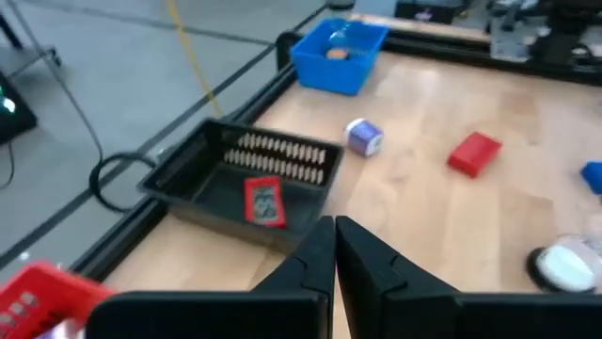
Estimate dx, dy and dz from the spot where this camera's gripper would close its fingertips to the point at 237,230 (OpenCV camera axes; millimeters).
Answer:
(-67, 30, 152)

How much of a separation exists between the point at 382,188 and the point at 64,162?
1.810 meters

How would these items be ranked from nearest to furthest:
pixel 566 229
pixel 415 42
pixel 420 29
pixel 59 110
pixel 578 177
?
1. pixel 566 229
2. pixel 578 177
3. pixel 415 42
4. pixel 420 29
5. pixel 59 110

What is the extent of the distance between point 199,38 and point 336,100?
8.914 feet

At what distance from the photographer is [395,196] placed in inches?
12.32

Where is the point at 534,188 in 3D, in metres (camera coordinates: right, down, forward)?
(0.242, 0.017, 0.315)

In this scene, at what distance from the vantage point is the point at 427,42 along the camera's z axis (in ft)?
1.792

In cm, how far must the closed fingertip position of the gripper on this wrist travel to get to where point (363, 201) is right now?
20.6

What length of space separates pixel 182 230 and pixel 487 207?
0.975ft

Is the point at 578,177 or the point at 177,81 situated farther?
the point at 177,81

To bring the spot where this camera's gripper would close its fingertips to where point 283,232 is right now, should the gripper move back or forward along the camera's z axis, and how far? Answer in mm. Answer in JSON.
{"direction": "forward", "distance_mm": 117}

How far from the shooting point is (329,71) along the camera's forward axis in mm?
432

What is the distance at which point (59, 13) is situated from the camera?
3166 millimetres

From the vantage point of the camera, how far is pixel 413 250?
26.9 cm

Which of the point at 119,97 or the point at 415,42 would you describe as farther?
the point at 119,97

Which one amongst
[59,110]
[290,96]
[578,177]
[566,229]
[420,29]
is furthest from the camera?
[59,110]

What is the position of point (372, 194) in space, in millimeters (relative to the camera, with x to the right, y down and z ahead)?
(72, 22, 316)

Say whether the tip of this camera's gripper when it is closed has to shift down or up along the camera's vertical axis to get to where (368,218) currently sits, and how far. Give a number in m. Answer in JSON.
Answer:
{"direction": "down", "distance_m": 0.025}

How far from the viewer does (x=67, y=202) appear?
136.8 cm

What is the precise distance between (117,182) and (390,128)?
1475 millimetres

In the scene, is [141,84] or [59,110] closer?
[59,110]

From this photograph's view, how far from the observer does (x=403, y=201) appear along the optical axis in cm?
30.8

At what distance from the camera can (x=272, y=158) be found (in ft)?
1.061

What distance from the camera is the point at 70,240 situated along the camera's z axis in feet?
4.028

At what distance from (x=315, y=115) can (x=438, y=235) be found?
0.224m

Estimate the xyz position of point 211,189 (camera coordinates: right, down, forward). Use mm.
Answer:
(-97, 18, 321)

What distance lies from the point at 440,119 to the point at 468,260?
211 millimetres
